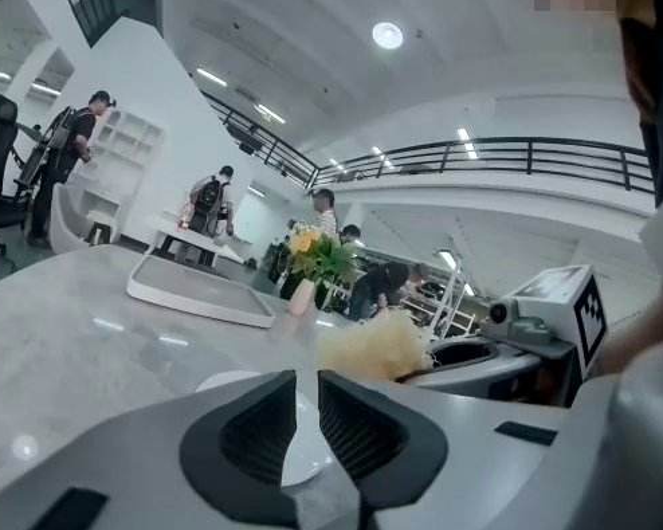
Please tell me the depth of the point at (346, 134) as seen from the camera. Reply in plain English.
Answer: Estimated at 4.523 metres.
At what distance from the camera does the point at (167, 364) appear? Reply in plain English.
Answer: 0.178 metres or so.
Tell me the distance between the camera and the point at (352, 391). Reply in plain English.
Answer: 0.084 metres, roughly.
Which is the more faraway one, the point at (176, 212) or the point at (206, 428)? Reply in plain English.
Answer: It's the point at (176, 212).
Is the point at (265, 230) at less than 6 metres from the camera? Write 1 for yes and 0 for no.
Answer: 1
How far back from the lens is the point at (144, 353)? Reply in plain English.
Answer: Estimated at 0.168 metres.
